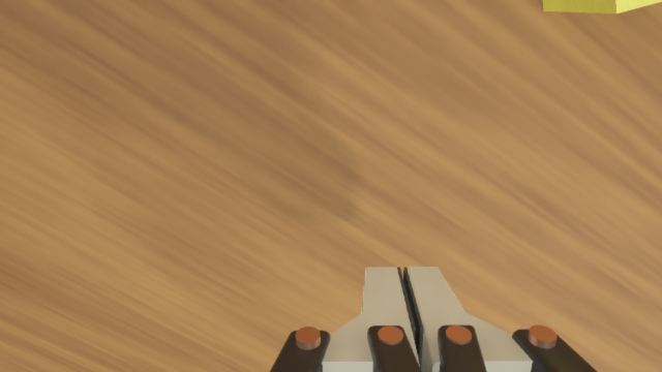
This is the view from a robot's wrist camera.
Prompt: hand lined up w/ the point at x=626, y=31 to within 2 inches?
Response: No.

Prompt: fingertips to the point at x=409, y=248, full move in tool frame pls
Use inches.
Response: 0.2 inches to the right; 0.2 inches up; 0.7 inches forward.

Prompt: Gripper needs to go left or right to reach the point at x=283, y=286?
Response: Left.

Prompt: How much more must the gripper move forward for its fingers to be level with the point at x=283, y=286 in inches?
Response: Roughly 0.7 inches.

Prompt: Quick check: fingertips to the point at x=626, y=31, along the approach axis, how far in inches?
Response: Roughly 0.6 inches.

